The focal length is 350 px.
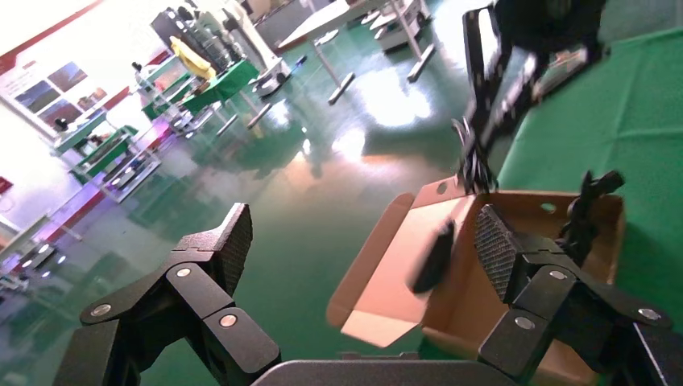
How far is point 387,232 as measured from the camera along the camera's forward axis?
653 millimetres

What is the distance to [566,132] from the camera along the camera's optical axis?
1.944 feet

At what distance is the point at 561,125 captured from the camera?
0.610 metres

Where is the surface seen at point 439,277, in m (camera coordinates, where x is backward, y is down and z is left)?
(-0.463, 0.107, -0.128)

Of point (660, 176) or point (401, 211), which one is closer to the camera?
point (660, 176)

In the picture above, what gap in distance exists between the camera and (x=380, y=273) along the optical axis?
1.935 feet

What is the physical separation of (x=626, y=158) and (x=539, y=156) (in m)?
0.117

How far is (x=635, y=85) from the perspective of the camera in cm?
58.2

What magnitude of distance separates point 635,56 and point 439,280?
0.569 m

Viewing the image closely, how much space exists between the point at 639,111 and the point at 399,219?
1.369ft

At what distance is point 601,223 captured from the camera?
436mm

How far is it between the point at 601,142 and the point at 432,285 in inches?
14.04

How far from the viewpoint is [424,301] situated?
1.503ft

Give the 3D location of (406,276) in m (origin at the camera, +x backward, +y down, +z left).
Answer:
(-0.530, 0.120, -0.097)

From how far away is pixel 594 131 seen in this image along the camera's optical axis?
562mm

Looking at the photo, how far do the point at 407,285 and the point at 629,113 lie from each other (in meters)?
0.446

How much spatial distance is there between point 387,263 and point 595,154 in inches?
14.30

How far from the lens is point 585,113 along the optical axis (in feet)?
1.960

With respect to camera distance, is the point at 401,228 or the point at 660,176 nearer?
the point at 660,176

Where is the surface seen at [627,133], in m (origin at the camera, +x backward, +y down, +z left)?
(-0.526, -0.096, -0.432)
